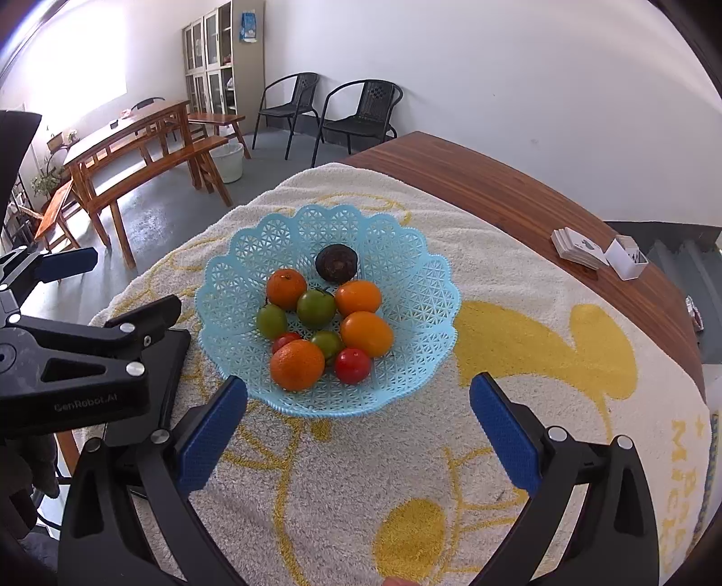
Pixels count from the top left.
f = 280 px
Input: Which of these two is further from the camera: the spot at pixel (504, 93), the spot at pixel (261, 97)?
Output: The spot at pixel (261, 97)
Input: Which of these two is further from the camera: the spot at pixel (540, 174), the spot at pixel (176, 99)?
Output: The spot at pixel (176, 99)
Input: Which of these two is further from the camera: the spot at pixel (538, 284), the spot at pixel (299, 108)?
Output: The spot at pixel (299, 108)
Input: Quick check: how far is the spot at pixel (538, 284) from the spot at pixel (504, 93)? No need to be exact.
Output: 6 feet
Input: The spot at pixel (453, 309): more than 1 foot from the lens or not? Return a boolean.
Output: False
